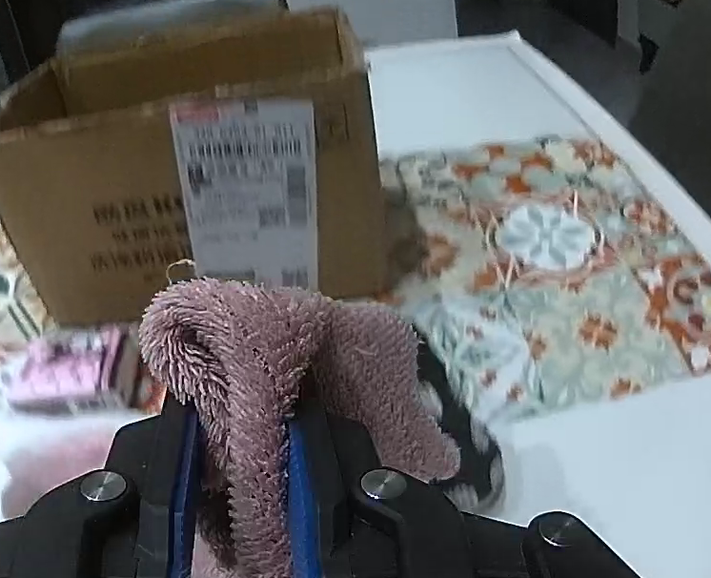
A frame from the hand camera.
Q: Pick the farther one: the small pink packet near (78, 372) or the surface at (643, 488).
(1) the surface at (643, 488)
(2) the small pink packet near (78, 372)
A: 2
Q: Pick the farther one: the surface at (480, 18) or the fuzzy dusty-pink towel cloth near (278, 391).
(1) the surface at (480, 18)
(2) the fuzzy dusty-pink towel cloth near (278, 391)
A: 1
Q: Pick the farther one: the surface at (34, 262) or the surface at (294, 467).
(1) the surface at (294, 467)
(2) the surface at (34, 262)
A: 2
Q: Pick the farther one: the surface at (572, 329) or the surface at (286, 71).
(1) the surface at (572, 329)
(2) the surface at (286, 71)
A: 2
